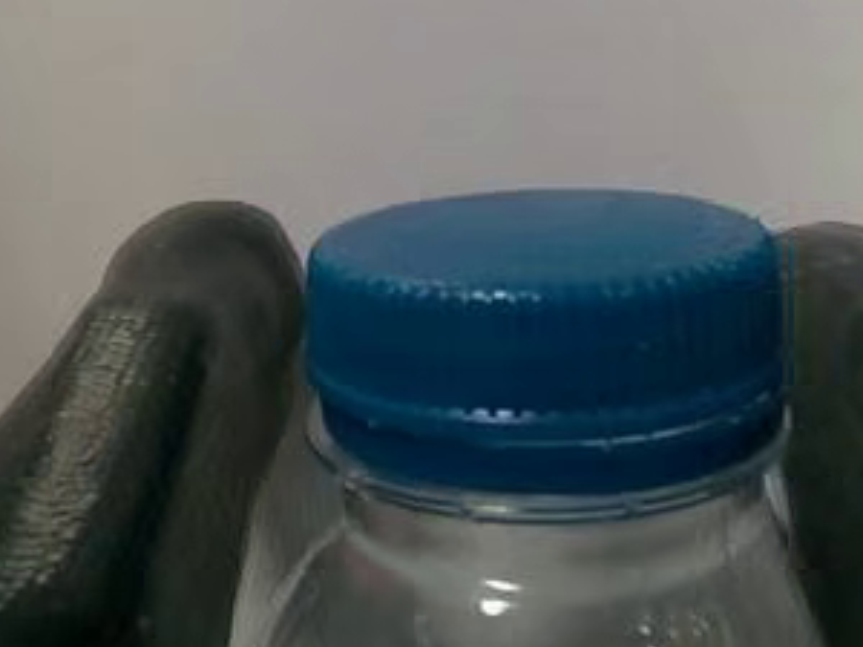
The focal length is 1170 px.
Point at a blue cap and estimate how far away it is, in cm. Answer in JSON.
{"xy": [542, 329], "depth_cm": 6.9}
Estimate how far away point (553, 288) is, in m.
0.07
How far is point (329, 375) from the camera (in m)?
0.08
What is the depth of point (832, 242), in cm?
9.6
